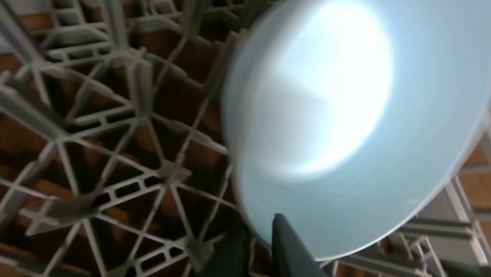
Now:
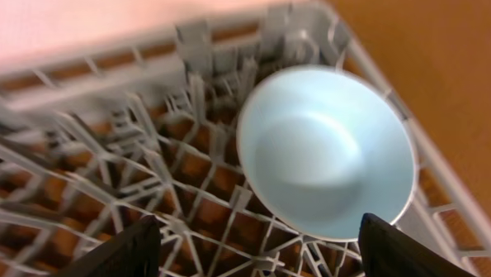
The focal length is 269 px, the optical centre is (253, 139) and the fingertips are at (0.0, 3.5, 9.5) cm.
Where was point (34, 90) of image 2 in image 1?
out of view
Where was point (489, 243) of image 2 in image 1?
out of view
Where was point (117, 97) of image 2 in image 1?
out of view
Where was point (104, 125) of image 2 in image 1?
[40, 20]
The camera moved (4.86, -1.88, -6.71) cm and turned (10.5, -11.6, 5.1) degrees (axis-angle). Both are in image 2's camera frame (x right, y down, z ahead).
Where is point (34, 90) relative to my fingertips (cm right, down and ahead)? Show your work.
Match in image 1: out of view, so can't triangulate
Estimated depth ≈ 23.7 cm
Right of the camera ≈ -19.6 cm
Down from the camera ≈ -4.4 cm
From the fingertips = (right, down, depth) − fingertips = (-19.6, -4.4, 23.7) − (0.0, 3.5, 9.5) = (-19.6, -7.9, 14.2) cm
Between the fingers? no
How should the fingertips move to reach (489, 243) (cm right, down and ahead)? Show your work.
Match in image 1: out of view, so can't triangulate
Estimated depth ≈ 19.9 cm
Right of the camera ≈ 17.7 cm
Down from the camera ≈ 7.8 cm
From the fingertips = (right, down, depth) − fingertips = (17.7, 7.8, 19.9) − (0.0, 3.5, 9.5) = (17.7, 4.3, 10.4) cm
Between the fingers? no
